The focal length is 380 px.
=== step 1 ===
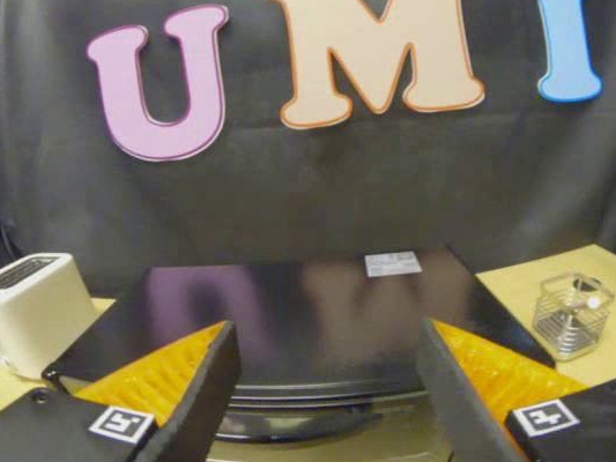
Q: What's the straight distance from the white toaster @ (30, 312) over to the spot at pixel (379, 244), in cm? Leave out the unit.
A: 60.2
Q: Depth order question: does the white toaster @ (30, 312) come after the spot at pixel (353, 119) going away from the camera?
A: no
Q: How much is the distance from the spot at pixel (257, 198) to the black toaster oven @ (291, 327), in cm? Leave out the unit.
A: 43.7
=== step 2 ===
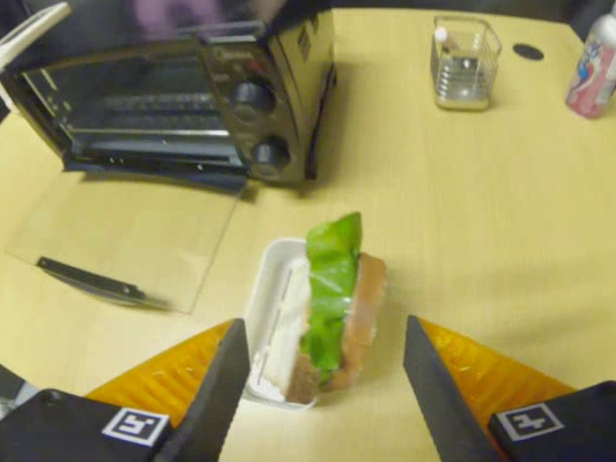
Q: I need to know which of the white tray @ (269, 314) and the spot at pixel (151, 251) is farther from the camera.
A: spot at pixel (151, 251)
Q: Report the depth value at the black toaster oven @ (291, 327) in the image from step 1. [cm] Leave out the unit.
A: 27.2
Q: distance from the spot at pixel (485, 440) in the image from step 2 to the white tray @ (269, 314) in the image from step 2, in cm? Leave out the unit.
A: 25.4
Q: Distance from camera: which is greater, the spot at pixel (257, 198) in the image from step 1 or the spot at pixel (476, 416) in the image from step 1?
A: spot at pixel (257, 198) in the image from step 1
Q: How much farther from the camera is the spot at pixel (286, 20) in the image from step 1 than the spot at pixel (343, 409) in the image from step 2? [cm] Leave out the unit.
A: 26.3
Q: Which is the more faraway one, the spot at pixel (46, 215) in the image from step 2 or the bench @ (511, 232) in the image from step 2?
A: spot at pixel (46, 215) in the image from step 2
